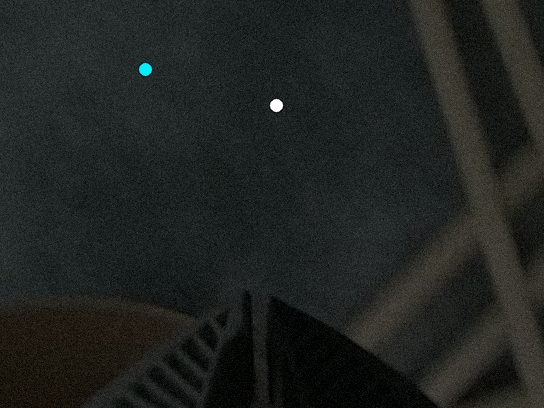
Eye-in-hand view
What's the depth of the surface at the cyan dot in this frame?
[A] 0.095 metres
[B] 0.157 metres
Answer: B
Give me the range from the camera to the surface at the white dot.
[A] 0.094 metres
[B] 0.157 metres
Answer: B
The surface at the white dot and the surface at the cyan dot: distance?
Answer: 0.029 metres.
